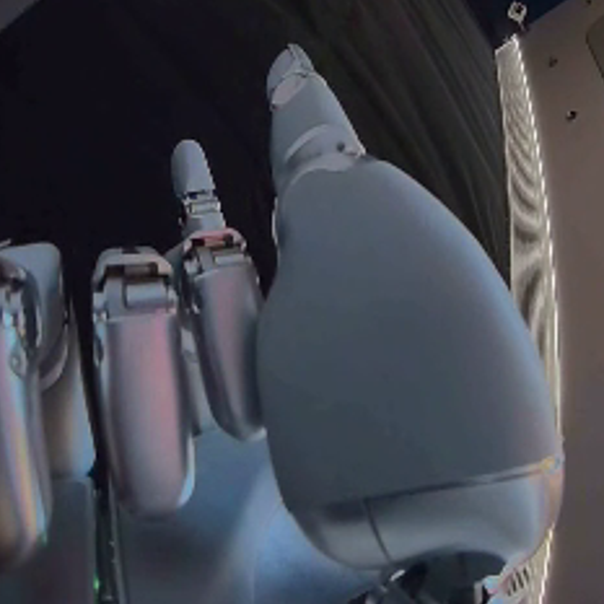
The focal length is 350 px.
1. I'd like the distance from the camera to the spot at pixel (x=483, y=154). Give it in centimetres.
Roughly 157.4 cm
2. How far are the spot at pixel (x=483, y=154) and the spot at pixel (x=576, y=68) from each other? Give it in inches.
Roughly 33.9 in
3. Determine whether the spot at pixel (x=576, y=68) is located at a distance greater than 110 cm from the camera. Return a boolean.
True
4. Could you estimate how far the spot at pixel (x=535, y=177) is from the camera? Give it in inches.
Roughly 61.8 in
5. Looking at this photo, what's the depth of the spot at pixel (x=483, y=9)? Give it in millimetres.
Roughly 1996 mm
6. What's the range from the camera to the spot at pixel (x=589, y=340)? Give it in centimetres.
Roughly 113.2 cm
